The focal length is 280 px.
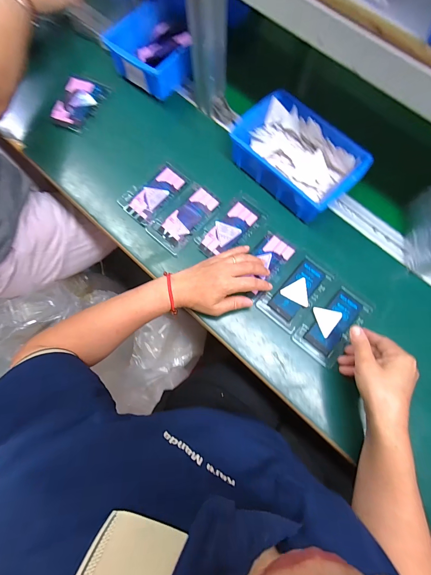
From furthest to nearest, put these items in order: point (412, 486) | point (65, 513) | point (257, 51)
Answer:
point (257, 51) > point (412, 486) > point (65, 513)

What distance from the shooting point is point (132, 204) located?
486mm

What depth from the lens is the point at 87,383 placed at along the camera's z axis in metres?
0.294

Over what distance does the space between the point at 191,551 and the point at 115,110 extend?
2.145 feet

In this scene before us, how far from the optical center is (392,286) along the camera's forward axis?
449mm

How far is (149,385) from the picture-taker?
2.610 ft

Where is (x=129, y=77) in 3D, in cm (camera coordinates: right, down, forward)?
(-17.1, -41.9, 55.1)

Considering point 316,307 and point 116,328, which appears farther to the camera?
point 316,307

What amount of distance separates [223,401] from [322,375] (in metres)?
0.198

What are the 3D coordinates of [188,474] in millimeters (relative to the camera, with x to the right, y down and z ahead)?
(-22, 151, 223)

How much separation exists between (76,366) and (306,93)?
876 mm

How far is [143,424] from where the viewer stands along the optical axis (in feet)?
0.811

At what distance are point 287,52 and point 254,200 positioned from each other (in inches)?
19.25

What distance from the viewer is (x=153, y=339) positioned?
661 millimetres

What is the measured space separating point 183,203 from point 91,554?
446mm

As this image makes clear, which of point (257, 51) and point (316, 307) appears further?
point (257, 51)

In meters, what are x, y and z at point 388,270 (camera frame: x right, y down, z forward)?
(0.286, -0.028, 0.454)

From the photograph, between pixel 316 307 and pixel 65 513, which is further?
pixel 316 307

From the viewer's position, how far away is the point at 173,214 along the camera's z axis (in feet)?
1.569

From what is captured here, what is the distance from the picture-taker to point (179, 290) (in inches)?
15.99

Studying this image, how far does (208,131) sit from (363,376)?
1.630ft

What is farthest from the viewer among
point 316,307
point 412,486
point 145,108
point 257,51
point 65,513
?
point 257,51

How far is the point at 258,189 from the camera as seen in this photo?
490 mm
